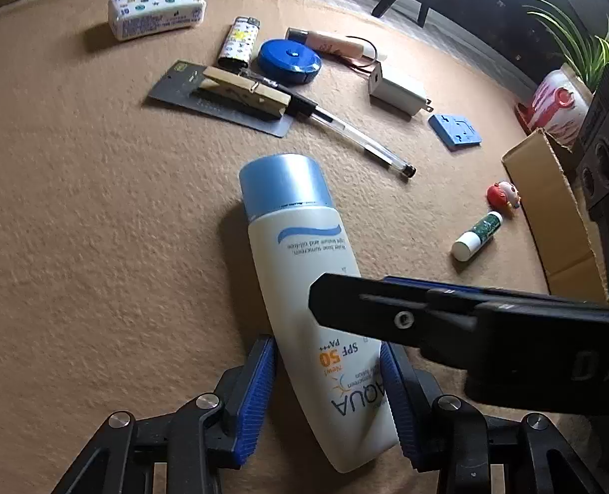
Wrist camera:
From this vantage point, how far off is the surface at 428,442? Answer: Around 0.062 metres.
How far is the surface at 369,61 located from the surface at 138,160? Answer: Around 0.246 metres.
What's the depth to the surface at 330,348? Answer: Around 0.111 metres.
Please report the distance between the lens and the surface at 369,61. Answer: Around 0.270 metres.
